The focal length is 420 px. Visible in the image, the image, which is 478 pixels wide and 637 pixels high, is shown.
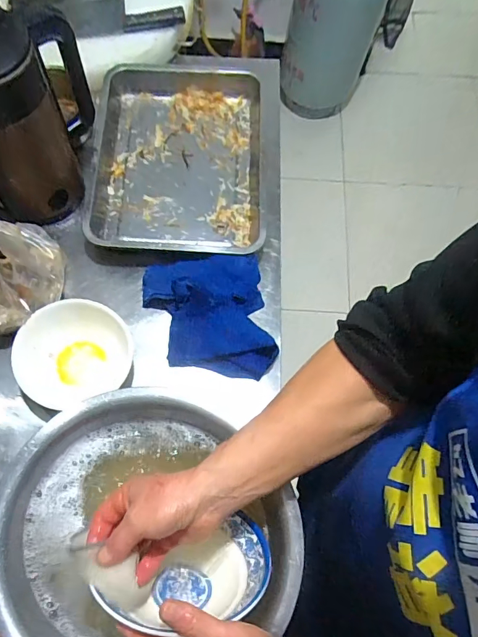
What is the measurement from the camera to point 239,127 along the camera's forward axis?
0.90 metres

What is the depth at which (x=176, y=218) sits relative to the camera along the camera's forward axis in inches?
30.45

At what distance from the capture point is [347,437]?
0.39 meters

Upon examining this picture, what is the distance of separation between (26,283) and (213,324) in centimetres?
27.9

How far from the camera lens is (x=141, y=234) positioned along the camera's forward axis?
0.75 meters

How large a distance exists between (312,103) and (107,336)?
1.97 meters

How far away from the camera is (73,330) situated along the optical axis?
2.004 feet

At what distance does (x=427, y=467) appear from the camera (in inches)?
12.58

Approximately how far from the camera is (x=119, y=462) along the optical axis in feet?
1.64

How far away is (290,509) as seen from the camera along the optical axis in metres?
0.45

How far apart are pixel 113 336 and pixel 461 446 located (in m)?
0.49

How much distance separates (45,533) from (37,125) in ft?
1.86

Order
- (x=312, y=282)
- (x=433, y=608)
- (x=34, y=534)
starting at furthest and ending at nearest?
(x=312, y=282), (x=34, y=534), (x=433, y=608)

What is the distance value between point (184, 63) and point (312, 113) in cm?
150.3

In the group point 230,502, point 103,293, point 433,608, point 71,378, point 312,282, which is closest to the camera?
point 433,608

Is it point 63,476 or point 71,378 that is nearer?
point 63,476

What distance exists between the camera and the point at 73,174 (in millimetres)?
755

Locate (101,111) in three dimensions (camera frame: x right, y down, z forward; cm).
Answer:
(-26.4, -36.2, 86.2)

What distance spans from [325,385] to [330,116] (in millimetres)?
2269

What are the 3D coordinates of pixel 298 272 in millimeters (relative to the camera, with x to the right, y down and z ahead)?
(246, -157, 1966)

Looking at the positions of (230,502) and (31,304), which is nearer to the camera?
(230,502)

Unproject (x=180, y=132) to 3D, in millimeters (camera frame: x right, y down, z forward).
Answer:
(-120, -325, 874)

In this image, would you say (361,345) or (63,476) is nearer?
(361,345)
